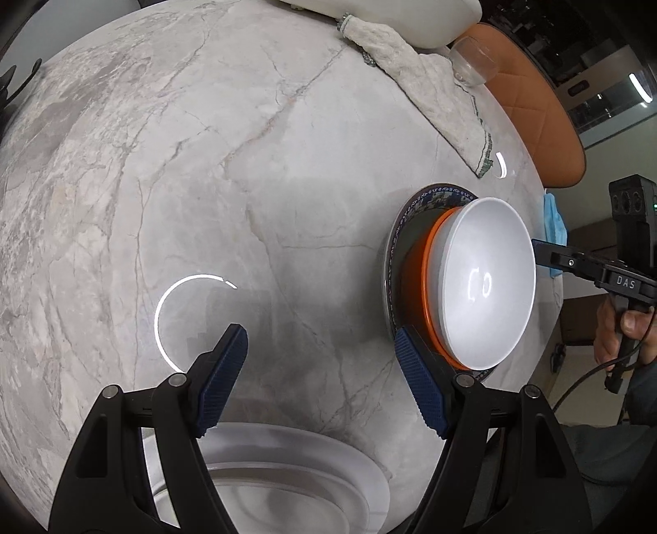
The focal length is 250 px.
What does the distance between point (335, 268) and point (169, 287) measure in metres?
0.113

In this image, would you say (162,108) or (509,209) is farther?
(162,108)

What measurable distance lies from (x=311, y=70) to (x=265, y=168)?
136mm

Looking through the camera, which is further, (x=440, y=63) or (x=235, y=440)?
(x=440, y=63)

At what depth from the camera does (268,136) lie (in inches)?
7.08

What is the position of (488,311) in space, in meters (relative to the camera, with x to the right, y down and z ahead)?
(0.126, 0.035, 0.162)

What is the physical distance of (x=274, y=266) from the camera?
0.544ft

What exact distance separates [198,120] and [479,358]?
269mm

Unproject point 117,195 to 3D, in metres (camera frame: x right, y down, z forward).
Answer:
(-0.147, -0.050, 0.136)

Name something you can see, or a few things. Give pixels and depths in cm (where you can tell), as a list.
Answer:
- round marble table [205,185]: 15.9 cm
- blue patterned plate [431,197]: 15.8 cm
- white plate [287,472]: 11.4 cm
- orange bowl [423,263]: 13.0 cm
- white bowl [488,283]: 16.5 cm
- orange chair [529,107]

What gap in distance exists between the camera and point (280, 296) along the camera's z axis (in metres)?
0.164

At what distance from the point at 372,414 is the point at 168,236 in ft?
0.634

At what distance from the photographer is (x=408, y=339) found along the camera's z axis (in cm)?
10.0

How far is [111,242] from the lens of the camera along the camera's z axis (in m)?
0.131

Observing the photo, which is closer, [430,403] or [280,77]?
[430,403]

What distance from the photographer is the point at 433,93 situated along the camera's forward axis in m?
0.236

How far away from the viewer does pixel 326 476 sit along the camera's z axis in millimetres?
122

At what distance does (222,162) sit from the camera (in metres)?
0.165
